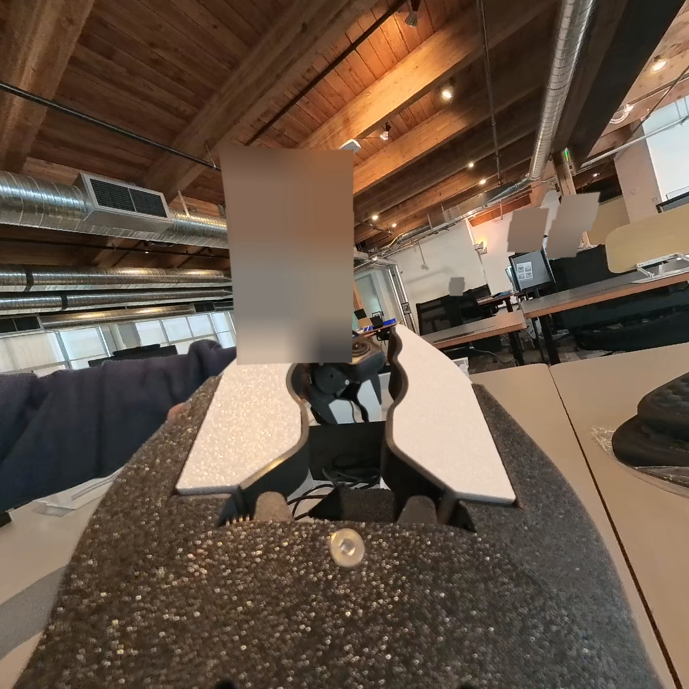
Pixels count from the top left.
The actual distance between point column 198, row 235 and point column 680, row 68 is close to 733 cm.
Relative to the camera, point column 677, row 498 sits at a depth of 21 cm.
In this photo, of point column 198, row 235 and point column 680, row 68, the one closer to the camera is point column 198, row 235.
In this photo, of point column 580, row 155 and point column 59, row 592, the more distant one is point column 580, row 155.
